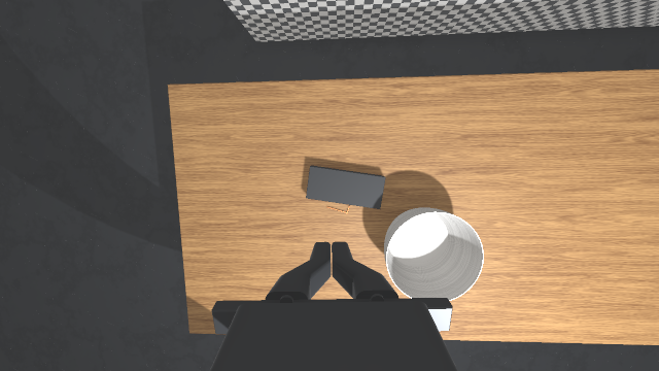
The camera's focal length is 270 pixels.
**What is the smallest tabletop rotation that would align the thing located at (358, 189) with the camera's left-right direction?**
8°

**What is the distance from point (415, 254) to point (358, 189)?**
7.0 in

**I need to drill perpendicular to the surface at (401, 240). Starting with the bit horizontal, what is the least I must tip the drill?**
90°

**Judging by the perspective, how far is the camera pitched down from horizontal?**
82°

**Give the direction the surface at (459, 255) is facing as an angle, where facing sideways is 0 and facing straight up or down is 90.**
12°

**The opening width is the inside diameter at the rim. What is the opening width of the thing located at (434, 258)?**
5.9 in

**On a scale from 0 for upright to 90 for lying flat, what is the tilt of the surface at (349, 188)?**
90°

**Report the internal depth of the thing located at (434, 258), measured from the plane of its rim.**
3.8 in

